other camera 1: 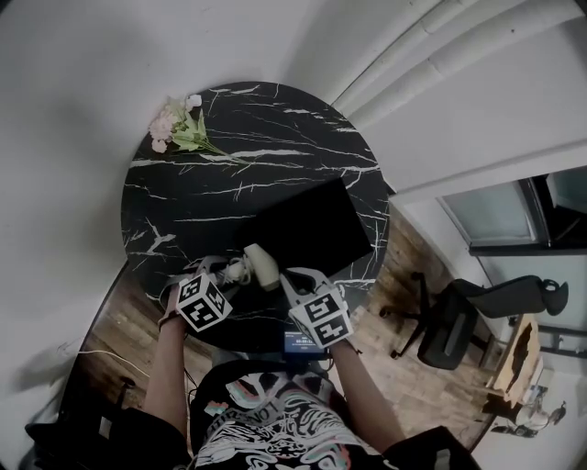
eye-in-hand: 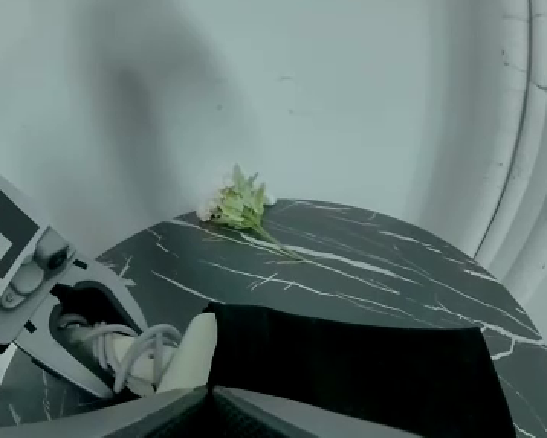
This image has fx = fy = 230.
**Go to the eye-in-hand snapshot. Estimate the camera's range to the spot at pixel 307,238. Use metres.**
about 0.441 metres

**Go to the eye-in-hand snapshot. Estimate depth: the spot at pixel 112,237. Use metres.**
about 0.466 metres

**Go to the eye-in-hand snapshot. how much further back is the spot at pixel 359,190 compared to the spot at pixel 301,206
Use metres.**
about 0.145 metres

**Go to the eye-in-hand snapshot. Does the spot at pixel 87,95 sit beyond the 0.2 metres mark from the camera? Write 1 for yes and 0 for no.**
1

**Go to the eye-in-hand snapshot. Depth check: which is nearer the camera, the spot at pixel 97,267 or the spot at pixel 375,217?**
the spot at pixel 97,267

